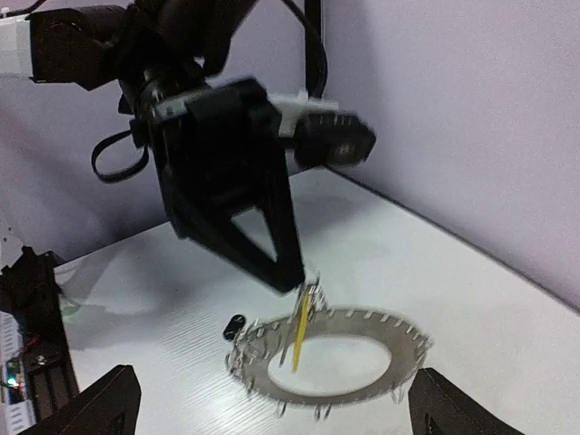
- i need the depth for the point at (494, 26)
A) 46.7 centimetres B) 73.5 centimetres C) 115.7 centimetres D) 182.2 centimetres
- A)
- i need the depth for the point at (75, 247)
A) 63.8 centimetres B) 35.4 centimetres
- A)
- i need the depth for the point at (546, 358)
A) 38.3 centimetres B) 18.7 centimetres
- A)
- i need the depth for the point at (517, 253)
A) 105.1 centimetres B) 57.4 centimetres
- B)
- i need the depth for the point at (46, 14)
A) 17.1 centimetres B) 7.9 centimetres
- A)
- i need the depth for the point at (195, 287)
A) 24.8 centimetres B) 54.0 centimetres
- B)
